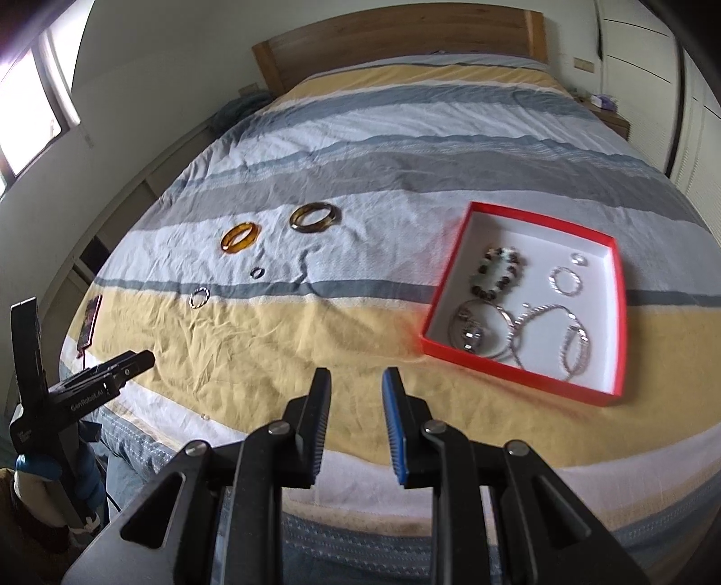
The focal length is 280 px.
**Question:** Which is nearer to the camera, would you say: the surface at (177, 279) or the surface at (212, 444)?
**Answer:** the surface at (212, 444)

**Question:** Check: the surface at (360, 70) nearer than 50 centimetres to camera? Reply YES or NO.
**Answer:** NO

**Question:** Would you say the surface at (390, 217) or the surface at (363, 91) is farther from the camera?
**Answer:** the surface at (363, 91)

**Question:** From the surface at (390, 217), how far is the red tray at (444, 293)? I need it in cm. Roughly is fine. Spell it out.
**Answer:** sixteen centimetres

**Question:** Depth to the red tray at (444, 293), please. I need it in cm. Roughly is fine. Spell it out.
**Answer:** twenty-eight centimetres

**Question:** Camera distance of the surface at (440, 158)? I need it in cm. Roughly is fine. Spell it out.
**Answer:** forty-six centimetres

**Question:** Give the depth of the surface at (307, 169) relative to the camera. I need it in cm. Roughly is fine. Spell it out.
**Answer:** fifty-five centimetres

